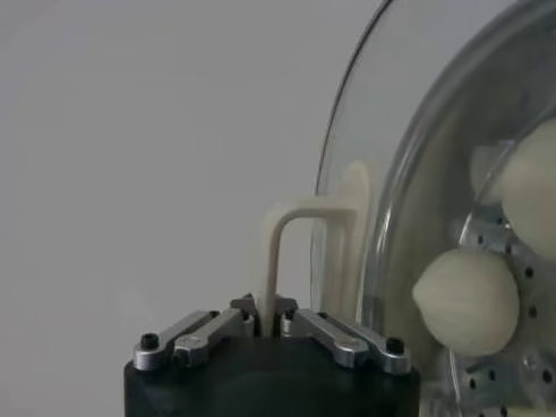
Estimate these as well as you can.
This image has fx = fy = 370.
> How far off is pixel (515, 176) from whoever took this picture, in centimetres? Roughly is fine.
21
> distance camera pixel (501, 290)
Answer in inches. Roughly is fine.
10
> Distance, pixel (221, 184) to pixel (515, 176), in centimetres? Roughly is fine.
35
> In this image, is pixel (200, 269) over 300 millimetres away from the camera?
Yes
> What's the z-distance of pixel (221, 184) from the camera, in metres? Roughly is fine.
0.49
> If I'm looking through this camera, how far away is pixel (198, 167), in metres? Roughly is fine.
0.48
